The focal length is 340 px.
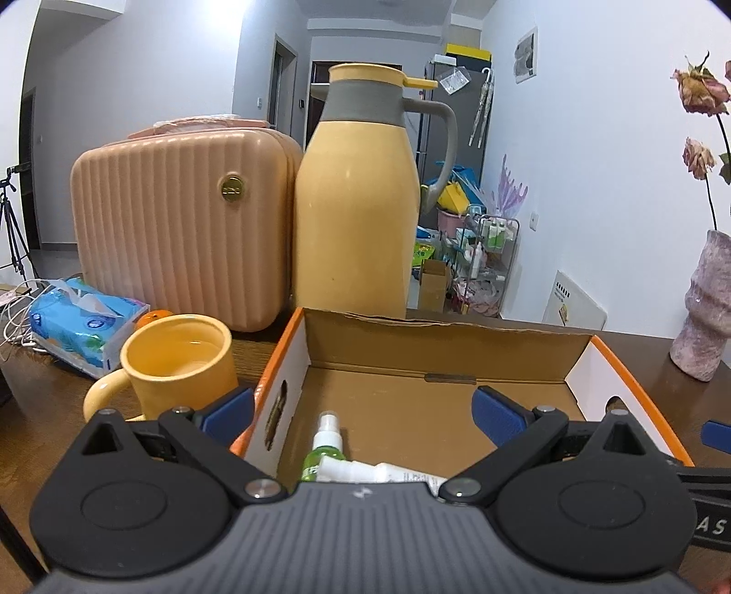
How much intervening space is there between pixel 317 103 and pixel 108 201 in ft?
14.79

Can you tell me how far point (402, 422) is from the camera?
0.969 ft

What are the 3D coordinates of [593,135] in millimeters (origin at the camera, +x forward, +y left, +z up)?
(1008, -911, 675)

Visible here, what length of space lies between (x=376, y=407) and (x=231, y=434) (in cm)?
21.3

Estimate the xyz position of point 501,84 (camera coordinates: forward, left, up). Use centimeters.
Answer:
(205.9, -104.8, 168.7)

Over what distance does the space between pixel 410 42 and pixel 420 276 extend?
3485mm

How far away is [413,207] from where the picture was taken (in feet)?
1.15

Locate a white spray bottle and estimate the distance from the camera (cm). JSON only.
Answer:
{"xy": [393, 473], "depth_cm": 19.7}

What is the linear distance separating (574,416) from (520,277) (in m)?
1.61

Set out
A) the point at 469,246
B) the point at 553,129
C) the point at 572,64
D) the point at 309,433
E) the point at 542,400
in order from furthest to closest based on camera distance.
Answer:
the point at 469,246, the point at 553,129, the point at 572,64, the point at 542,400, the point at 309,433

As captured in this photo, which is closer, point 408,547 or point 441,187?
point 408,547

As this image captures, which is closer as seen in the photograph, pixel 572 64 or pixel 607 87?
pixel 607 87

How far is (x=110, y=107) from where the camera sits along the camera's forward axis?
201.7 centimetres

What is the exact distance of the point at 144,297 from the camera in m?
0.36

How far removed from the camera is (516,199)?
6.044 ft

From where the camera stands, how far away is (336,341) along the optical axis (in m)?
0.34

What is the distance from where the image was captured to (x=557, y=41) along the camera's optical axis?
1129mm

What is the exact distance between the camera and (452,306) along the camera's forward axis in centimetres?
218.3

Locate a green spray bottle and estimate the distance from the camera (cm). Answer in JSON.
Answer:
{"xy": [325, 446], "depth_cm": 23.1}

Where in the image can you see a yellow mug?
(178, 366)
